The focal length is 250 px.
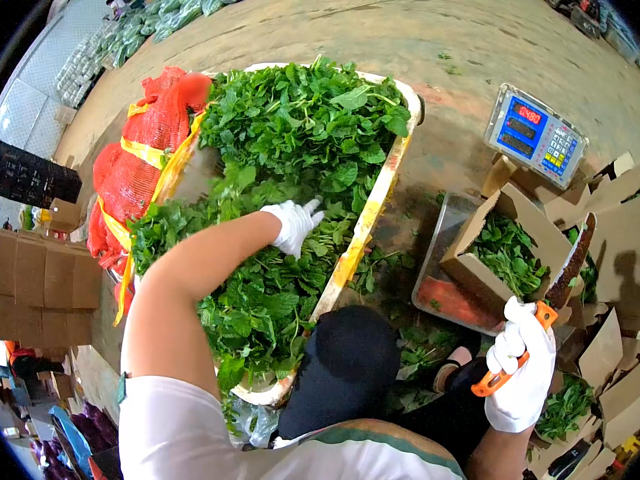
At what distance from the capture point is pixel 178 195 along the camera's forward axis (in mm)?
522

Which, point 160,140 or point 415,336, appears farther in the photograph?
point 415,336

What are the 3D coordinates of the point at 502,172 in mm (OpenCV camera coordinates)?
(488, -186, 507)

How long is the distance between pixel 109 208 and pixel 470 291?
3.310 feet

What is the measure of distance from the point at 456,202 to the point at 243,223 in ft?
1.74

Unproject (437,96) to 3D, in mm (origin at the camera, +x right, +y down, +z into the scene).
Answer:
(438, -543, 732)

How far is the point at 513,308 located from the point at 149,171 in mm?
767

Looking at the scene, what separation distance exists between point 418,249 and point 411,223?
7.7cm

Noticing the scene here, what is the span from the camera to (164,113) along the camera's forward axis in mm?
485

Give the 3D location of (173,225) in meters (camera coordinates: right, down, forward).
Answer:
(-0.304, -0.031, 0.444)

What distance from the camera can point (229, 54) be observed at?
1.05 metres

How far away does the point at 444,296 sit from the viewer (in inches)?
21.17

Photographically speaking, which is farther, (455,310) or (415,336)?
(415,336)

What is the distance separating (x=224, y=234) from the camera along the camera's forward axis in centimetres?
31.0

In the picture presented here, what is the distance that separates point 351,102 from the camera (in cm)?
33.3

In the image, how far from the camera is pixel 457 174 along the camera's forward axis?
0.67 meters

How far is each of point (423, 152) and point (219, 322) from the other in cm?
72.7

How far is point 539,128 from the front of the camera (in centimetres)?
29.5

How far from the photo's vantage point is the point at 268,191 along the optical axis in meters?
0.42

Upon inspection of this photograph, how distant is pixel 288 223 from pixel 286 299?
124 millimetres
